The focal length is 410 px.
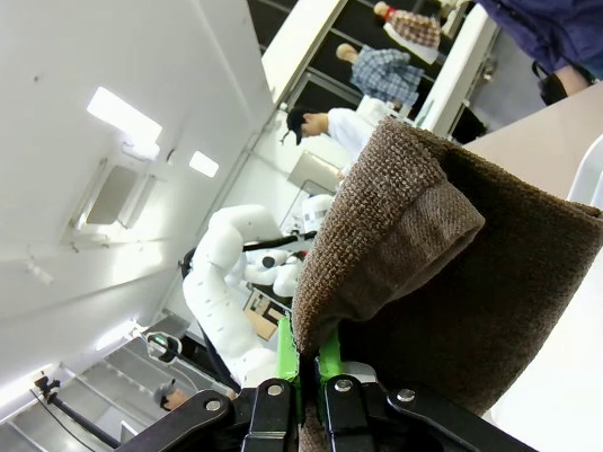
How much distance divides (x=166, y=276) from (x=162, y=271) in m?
0.225

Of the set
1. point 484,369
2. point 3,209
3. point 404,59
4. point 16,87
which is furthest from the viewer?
point 404,59

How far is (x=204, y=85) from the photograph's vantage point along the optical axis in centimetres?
358.1

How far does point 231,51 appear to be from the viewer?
3.740m

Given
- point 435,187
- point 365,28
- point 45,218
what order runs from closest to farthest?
1. point 435,187
2. point 45,218
3. point 365,28

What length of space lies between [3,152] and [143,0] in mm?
1225

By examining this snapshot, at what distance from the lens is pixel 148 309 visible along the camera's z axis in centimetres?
507.0

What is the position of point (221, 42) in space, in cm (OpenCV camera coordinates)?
(-71.5, -165.0, 342.0)

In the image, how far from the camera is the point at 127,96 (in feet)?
8.447

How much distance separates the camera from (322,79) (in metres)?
5.378

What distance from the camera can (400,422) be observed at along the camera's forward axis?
0.298 ft

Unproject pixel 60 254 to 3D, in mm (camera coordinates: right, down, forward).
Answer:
(-1743, 212, 2640)

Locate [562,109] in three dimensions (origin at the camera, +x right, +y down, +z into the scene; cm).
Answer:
(42.7, -18.6, 56.1)

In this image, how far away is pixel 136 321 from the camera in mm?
4846

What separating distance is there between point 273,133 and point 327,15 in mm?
1883

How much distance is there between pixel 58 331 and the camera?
3.016 m

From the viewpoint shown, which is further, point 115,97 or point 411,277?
point 115,97

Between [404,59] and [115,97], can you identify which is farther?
[404,59]

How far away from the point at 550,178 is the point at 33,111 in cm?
221.8

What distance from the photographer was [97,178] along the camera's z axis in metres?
2.686

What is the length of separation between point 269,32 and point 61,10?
390.9 cm

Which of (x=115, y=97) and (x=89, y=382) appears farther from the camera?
(x=89, y=382)

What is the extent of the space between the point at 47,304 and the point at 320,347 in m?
3.305
